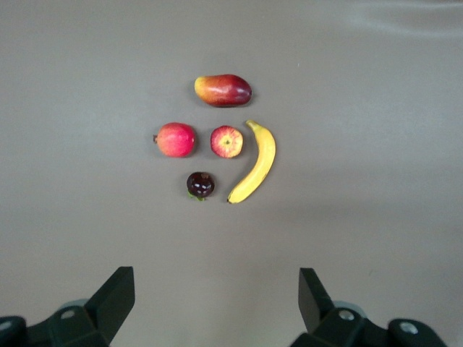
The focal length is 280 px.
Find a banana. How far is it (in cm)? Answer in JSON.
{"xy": [248, 184], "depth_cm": 62.1}
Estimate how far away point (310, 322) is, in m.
0.128
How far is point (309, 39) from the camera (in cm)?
61.9
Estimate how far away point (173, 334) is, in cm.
70.0
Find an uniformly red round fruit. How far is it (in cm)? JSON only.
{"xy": [176, 137], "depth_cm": 57.2}
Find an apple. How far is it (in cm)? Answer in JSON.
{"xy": [226, 137], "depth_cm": 58.1}
